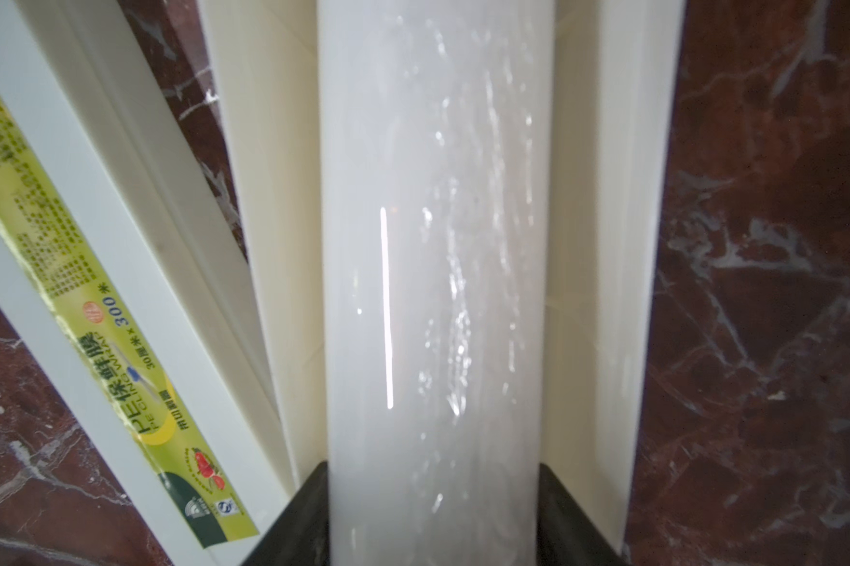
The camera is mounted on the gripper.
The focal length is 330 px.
left or right for the yellow-green label @ column 77, row 280 left
What distance is the yellow-green label @ column 77, row 280 from the camera at in inches? Just the number. 4.6
Teleop check: in the wrist view, should I jog up or down to line up with the yellow-green label @ column 77, row 280, and how far in inches? 1.6 up
